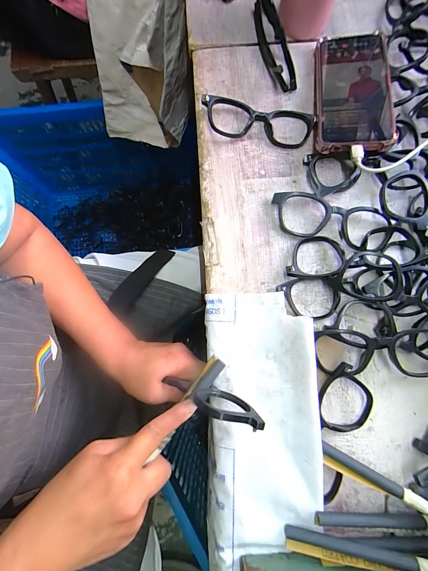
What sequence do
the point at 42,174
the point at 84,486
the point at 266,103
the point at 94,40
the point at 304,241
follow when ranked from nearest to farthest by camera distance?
the point at 84,486 < the point at 304,241 < the point at 266,103 < the point at 94,40 < the point at 42,174

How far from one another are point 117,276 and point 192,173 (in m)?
0.669

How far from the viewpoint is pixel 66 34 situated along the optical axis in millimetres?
578

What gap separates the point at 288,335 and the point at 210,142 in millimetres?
242

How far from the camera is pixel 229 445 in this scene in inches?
9.98

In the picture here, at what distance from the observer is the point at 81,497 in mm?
189

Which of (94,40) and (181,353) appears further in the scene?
(94,40)

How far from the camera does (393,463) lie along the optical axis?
0.255 meters

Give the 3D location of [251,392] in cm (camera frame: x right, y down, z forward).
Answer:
(3.7, 10.6, 26.2)

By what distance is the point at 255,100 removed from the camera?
32.2 cm

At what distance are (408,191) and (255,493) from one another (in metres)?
0.354

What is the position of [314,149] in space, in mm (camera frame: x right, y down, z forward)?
(117, -158, 305)

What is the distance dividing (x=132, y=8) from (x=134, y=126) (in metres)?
0.238

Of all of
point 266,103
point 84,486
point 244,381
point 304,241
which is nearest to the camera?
point 84,486

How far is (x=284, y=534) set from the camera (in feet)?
0.785

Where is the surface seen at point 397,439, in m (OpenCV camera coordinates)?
(0.181, 0.151, 0.260)

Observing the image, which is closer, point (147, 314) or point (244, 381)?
point (244, 381)

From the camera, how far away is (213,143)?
317mm

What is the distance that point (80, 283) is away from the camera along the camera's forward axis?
12.00 inches

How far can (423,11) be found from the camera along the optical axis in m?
0.329

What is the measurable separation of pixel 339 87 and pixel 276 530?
0.463 meters

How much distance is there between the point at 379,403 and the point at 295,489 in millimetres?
116
